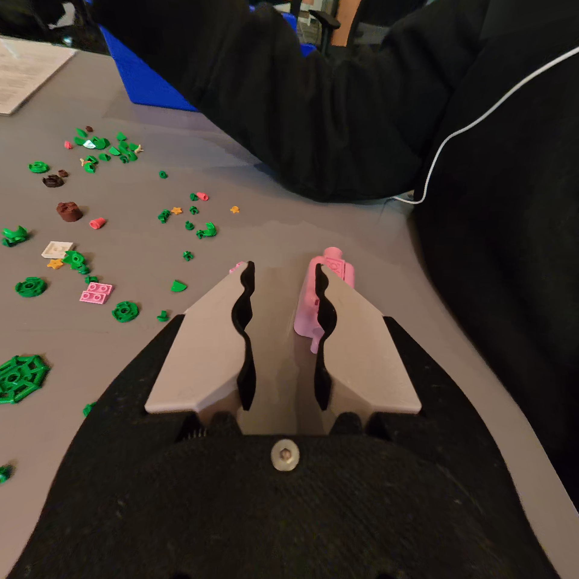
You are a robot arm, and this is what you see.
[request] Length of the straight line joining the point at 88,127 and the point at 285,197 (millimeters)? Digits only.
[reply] 267
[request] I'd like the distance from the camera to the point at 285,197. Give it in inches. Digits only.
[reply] 12
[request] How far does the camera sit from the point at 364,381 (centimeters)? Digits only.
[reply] 7
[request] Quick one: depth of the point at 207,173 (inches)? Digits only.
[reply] 12
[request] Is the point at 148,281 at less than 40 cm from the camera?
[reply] Yes.
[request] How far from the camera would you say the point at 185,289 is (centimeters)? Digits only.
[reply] 20
